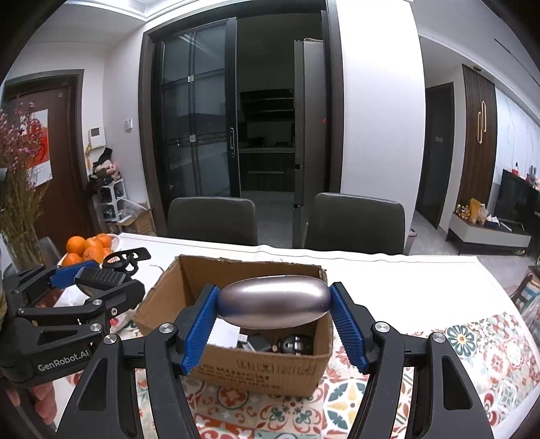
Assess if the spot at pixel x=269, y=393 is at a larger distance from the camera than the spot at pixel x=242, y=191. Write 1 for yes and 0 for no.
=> 0
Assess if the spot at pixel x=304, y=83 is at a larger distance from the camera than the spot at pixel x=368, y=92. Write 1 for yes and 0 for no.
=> 1
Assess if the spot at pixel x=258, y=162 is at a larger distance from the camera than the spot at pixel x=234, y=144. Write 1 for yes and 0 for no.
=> 1
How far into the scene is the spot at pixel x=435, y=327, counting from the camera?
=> 1.0 ft
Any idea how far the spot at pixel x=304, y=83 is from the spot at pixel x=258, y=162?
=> 6.7 ft
